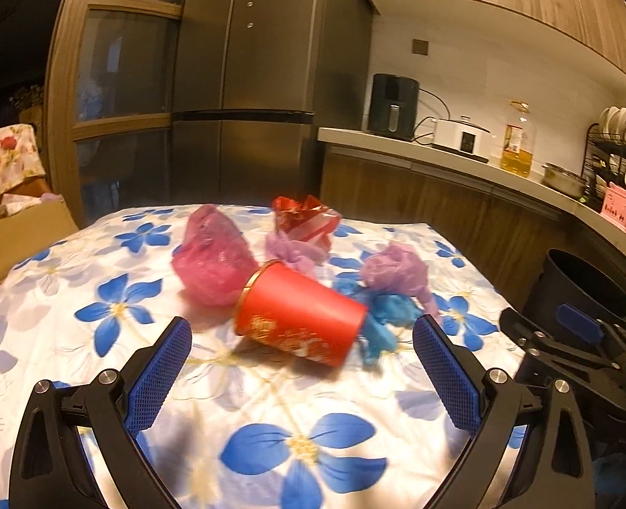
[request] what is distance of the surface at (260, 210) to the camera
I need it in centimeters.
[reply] 50.3
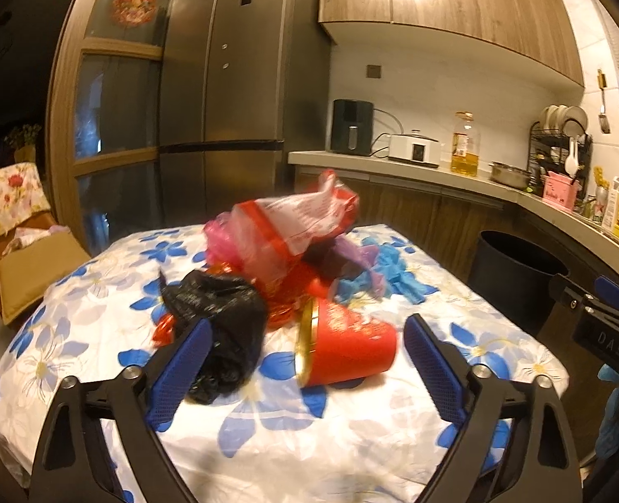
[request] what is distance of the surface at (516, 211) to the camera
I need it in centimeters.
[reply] 78.9
